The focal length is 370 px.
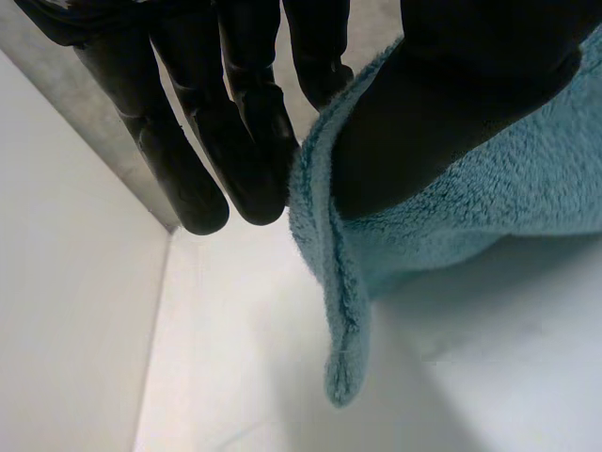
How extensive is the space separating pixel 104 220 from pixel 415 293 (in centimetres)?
45.3

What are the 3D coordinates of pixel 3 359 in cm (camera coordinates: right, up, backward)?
(-22.4, -9.8, -27.5)

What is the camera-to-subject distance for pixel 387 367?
25.0 cm

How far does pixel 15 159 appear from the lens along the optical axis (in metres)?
0.435

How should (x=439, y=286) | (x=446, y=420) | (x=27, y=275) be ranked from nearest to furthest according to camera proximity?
1. (x=446, y=420)
2. (x=439, y=286)
3. (x=27, y=275)

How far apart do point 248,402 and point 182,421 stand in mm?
70

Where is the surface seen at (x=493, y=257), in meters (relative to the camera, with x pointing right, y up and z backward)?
(0.139, -0.021, -0.267)

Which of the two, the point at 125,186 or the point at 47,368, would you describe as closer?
the point at 47,368

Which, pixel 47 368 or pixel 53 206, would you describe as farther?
pixel 53 206

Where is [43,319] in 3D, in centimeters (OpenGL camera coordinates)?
(-23.2, -8.1, -32.9)

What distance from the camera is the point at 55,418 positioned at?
0.924 feet

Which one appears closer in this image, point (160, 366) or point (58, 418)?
point (58, 418)

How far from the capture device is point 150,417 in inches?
13.41

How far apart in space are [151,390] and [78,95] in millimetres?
514

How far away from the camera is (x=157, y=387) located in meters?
0.369

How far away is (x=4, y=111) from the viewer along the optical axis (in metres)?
0.478

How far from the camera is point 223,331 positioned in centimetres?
38.0

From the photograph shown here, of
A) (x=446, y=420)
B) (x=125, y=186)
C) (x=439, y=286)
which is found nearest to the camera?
(x=446, y=420)

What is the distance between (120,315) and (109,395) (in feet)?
0.354

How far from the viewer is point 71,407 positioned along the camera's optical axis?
29.9 centimetres

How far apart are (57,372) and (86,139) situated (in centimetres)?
47.2

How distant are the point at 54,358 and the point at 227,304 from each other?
0.544 ft

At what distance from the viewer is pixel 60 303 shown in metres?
0.359
